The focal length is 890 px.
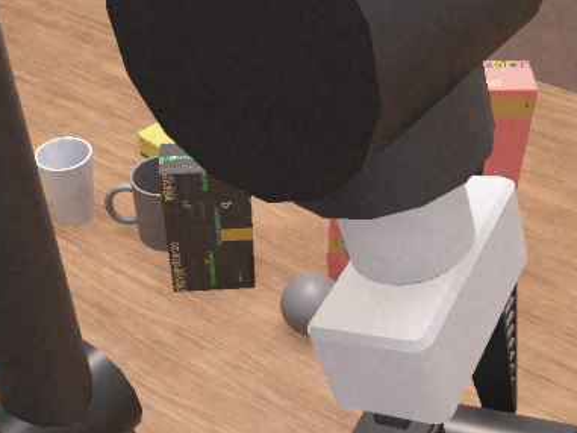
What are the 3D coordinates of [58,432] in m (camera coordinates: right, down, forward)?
(-0.195, 0.183, 0.741)

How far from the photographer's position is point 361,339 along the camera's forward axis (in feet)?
1.111

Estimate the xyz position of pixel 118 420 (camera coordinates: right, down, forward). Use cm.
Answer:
(-15.2, 18.2, 78.4)

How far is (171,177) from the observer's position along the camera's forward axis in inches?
37.40

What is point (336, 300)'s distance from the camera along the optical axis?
0.359 m

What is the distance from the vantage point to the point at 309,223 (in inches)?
45.42

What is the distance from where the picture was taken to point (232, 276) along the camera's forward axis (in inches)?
41.22

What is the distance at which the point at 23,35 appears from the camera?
60.83 inches

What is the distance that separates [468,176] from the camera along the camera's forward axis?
31.6cm

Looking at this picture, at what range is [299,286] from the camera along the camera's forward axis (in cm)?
96.7

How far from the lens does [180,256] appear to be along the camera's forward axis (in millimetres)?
1022
